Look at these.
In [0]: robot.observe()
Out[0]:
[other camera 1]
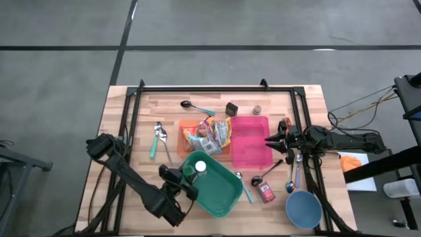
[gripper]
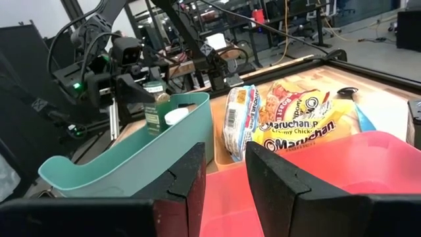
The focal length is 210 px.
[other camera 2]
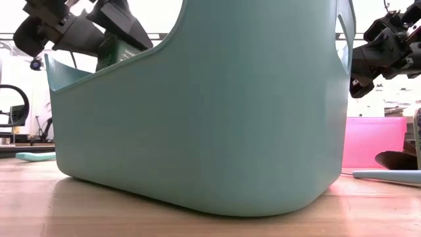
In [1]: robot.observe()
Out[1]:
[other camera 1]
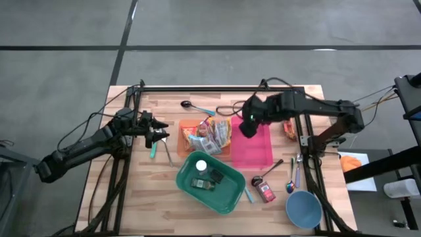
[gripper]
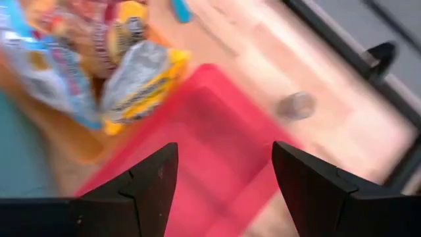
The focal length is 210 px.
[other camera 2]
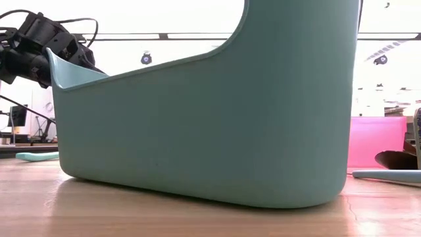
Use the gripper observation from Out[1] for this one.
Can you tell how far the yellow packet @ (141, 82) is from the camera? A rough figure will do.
26cm
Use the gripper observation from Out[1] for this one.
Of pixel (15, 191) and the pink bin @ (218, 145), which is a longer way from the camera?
the pink bin @ (218, 145)
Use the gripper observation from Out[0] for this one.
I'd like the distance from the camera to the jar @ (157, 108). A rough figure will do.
42cm
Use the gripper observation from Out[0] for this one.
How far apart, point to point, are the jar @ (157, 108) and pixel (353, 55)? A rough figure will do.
369cm
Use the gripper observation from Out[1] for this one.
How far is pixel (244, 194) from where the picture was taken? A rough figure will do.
34cm
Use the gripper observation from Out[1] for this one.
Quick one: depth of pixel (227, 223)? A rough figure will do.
33cm
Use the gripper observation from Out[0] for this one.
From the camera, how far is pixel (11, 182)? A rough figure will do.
224cm
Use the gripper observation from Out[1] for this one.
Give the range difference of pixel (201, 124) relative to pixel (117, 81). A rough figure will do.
8cm
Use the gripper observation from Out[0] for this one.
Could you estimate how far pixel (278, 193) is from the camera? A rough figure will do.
7cm
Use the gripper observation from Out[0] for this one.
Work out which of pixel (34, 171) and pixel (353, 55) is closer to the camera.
pixel (34, 171)
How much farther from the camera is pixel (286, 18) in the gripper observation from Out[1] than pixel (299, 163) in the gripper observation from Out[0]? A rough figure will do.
11cm
